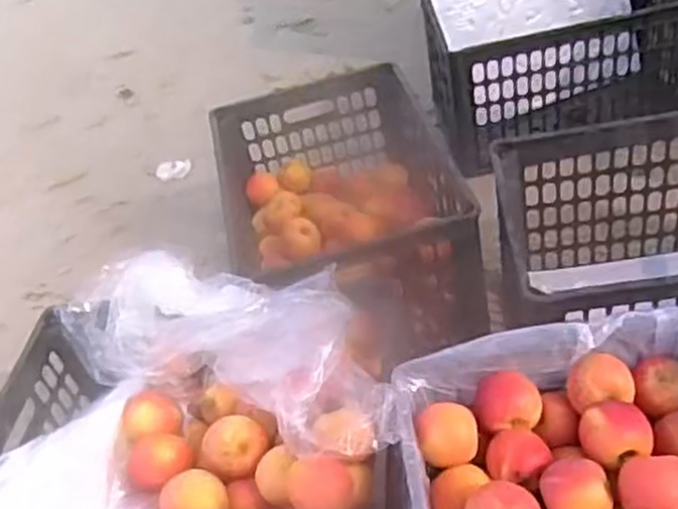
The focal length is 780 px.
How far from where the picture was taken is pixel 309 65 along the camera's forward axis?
1.888 meters

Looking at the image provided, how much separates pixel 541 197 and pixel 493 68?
1.008ft

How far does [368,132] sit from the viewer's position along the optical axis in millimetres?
1388

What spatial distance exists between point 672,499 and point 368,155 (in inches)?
34.00

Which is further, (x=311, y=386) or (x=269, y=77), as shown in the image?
(x=269, y=77)

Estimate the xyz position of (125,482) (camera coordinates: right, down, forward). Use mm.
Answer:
(-221, 235, 798)

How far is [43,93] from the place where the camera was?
208.3 cm

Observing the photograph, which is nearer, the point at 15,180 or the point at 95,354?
the point at 95,354

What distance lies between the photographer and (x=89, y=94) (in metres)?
2.020

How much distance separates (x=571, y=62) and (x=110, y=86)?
1.221 m

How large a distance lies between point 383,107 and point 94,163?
796 mm

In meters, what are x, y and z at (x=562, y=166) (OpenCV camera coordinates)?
(0.317, -0.124, 1.099)

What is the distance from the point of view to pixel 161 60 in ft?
6.796

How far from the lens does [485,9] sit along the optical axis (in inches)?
57.25

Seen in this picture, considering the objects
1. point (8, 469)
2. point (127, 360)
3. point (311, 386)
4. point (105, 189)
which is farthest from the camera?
point (105, 189)

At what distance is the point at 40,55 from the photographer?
7.550 ft

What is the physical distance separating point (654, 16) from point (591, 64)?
0.120 meters

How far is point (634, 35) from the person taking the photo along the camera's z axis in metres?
1.301

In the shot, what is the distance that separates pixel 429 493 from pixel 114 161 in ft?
4.241

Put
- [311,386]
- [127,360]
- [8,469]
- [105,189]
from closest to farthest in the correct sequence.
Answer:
[311,386] → [8,469] → [127,360] → [105,189]

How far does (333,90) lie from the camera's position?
1.338 metres

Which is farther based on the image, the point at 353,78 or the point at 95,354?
the point at 353,78

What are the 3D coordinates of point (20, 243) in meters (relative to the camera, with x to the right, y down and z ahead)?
(-0.644, -0.022, 1.582)
